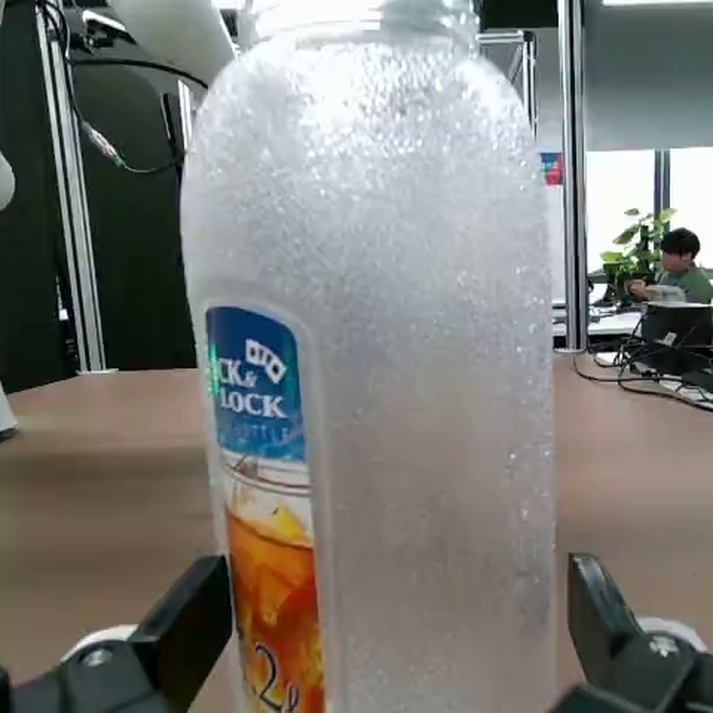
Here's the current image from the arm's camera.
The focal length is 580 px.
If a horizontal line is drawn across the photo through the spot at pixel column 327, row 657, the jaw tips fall above it.
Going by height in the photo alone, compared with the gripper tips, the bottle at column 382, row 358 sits higher.
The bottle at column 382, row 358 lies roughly 7 centimetres from the fingertips.
